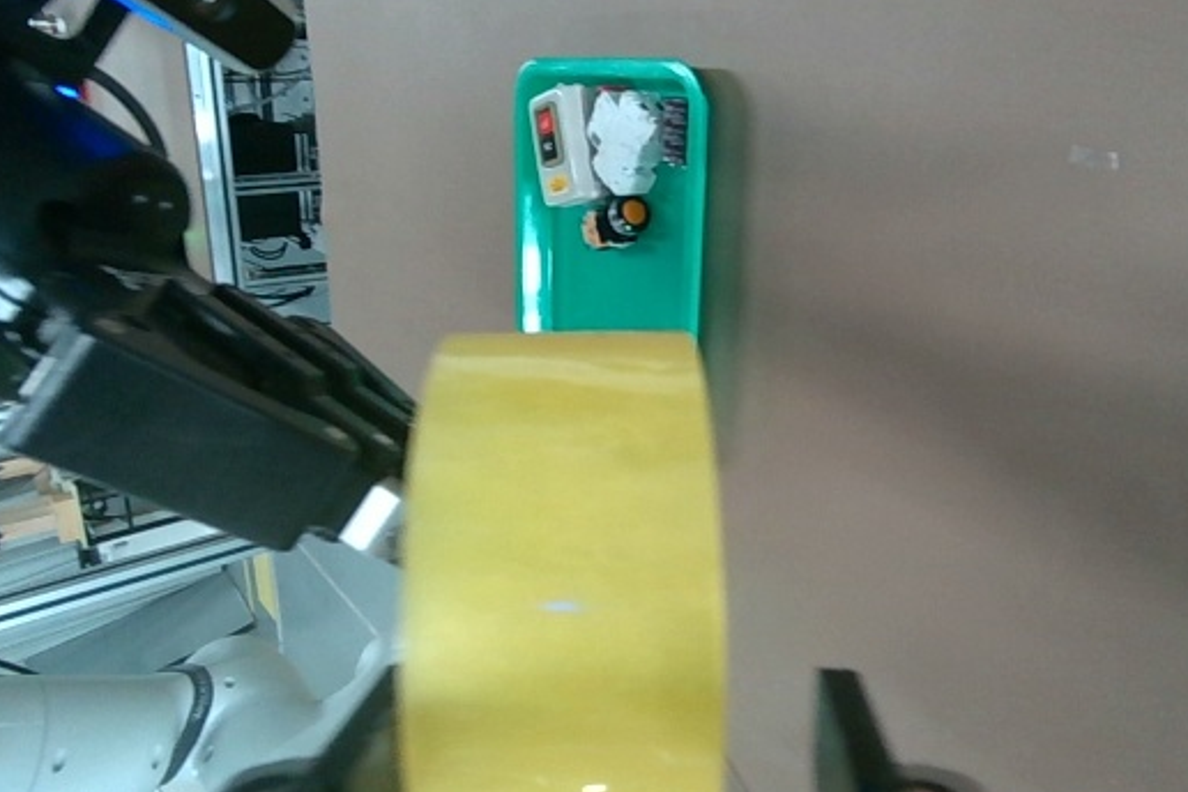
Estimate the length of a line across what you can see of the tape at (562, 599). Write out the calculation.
Actual size ≈ 4.5 cm
Opposite edges: (406, 615), (721, 615)
Size in pixels = 721 - 406 = 315 px
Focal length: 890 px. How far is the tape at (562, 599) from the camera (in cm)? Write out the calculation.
Depth = focal length · actual size / size in pixels = 890 · 4.5 / 315 = 12.7 cm
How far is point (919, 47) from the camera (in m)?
0.566
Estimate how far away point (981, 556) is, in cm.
60.6
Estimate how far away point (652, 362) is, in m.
0.155
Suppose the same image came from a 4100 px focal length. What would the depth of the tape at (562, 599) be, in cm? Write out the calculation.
Depth = focal length · actual size / size in pixels = 4100 · 4.5 / 315 = 58.6 cm
